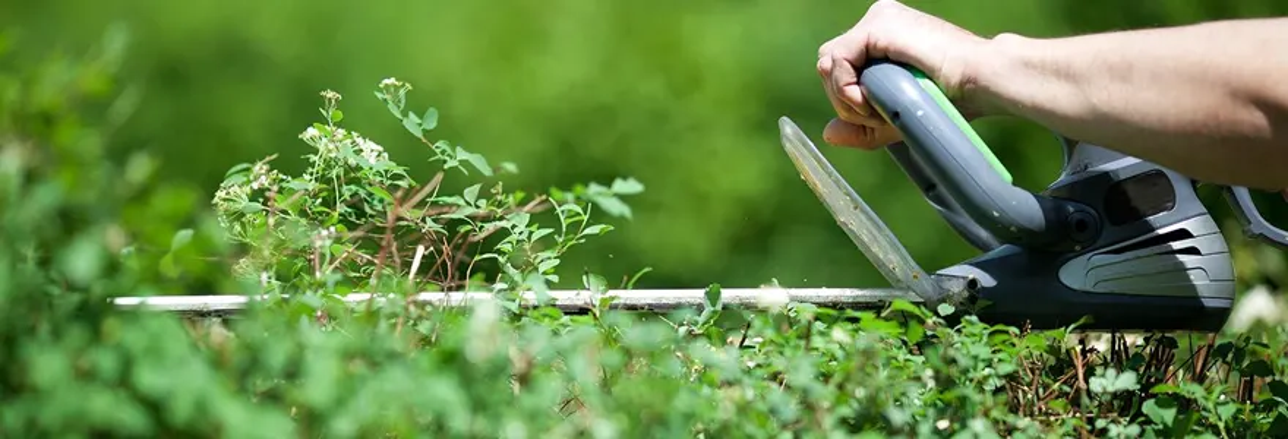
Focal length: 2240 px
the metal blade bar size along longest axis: 0.54 metres.
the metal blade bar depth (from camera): 1.43 metres.
